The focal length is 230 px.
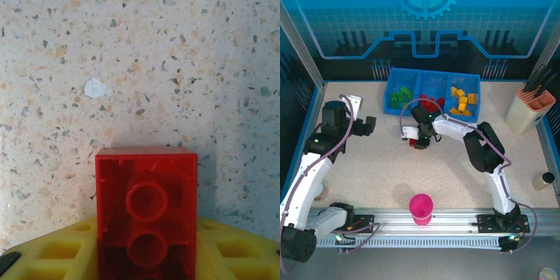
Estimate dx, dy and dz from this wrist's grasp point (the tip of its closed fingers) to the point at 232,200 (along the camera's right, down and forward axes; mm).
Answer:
(38, -9, 7)

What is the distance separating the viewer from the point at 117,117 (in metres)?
0.091

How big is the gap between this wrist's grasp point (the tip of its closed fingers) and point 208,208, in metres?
0.029

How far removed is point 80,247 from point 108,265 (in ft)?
0.057

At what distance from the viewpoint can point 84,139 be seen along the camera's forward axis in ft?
0.297

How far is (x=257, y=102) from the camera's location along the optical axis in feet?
0.316

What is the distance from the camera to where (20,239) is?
0.092 meters

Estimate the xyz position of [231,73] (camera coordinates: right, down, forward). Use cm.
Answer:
(3.8, -2.7, 9.4)

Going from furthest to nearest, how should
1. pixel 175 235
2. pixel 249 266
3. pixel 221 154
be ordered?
pixel 221 154 > pixel 175 235 > pixel 249 266

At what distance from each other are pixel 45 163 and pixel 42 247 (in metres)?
0.033

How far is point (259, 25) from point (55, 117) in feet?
0.298

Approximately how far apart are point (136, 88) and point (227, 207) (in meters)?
0.065

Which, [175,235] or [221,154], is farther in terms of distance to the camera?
[221,154]

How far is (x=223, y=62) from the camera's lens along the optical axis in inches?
3.66

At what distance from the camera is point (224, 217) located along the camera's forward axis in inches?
3.94

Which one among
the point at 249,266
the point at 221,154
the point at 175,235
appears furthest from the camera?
the point at 221,154

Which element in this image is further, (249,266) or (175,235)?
(175,235)

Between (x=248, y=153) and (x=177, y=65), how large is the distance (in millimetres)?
49

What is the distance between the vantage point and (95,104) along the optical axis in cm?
9.0

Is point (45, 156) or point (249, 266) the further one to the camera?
point (45, 156)

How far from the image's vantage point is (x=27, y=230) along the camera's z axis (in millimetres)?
92

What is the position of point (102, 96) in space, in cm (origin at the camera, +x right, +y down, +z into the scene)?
(-1.5, -1.7, 9.0)

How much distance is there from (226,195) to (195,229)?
0.033 meters

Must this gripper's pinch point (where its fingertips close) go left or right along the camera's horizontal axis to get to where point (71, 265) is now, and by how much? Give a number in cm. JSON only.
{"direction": "left", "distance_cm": 2.0}

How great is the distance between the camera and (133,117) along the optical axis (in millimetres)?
92

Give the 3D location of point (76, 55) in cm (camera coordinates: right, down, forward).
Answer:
(-2.4, -3.2, 8.7)
